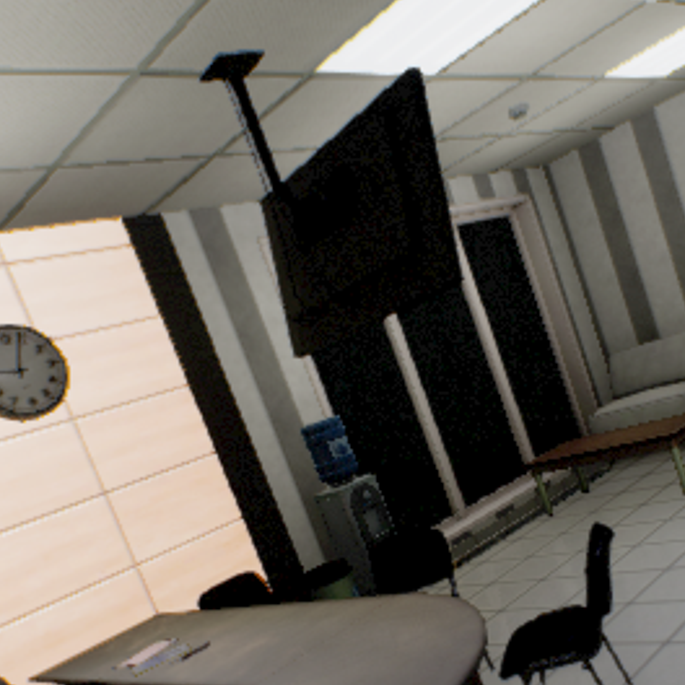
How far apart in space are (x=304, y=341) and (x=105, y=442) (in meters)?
1.78

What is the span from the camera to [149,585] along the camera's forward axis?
5422mm

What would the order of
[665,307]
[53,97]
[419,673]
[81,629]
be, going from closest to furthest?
[419,673] < [53,97] < [81,629] < [665,307]

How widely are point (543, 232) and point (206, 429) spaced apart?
4.84 meters

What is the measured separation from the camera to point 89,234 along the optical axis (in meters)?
5.95

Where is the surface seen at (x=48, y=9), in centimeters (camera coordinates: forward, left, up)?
(335, 100, 111)

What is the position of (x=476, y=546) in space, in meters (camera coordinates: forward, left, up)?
(7.27, -1.22, -1.88)

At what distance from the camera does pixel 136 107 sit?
14.5 feet

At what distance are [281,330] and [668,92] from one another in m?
4.34

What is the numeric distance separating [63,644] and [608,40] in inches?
205

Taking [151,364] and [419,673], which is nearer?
[419,673]

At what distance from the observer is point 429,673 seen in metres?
2.45

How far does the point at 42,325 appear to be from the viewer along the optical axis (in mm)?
5560

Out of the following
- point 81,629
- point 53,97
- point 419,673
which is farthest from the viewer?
point 81,629

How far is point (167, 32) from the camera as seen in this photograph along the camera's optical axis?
3.79 m

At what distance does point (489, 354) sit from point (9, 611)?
199 inches

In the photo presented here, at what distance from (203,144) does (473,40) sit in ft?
5.37

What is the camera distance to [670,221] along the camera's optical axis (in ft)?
27.9

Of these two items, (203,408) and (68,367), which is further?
(203,408)

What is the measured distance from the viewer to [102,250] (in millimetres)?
5967

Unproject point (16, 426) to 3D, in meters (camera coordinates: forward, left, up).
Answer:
(5.27, 1.91, -0.56)

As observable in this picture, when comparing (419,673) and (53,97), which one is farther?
(53,97)

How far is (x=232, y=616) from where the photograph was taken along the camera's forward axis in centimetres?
440
